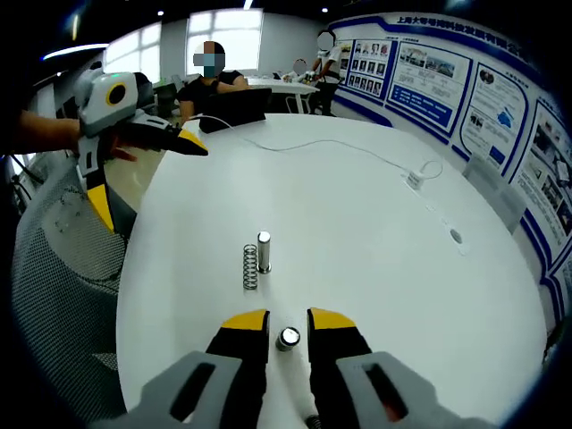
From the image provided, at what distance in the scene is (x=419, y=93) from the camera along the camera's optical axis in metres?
1.49

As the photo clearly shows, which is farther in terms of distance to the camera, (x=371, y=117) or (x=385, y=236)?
(x=371, y=117)

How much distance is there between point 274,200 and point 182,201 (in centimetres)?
15.2

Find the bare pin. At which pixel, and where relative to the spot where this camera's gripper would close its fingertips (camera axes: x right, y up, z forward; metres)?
[263, 250], offset (-0.029, 0.033, 0.053)

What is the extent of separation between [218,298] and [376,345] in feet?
0.58

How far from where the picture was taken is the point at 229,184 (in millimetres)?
311

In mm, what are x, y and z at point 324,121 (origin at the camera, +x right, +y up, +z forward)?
(141, 397, 663)

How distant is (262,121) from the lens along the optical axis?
0.58 metres

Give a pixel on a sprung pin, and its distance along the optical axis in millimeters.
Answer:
(288, 338), 111 millimeters

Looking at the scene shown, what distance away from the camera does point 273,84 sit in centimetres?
165.5

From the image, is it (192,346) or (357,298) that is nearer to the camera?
(192,346)

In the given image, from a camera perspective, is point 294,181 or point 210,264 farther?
point 294,181

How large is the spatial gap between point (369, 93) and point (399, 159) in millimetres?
2789

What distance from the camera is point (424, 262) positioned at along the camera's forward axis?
0.24 m

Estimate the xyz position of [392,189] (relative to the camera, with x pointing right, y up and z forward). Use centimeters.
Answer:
(22.7, 6.9, 36.6)

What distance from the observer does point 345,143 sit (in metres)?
0.51

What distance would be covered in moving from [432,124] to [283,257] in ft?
7.95

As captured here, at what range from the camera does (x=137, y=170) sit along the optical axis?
66.52 inches

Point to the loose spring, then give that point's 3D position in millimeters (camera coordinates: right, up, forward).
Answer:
[250, 267], at (-44, -52, 205)

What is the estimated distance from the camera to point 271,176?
0.34 meters
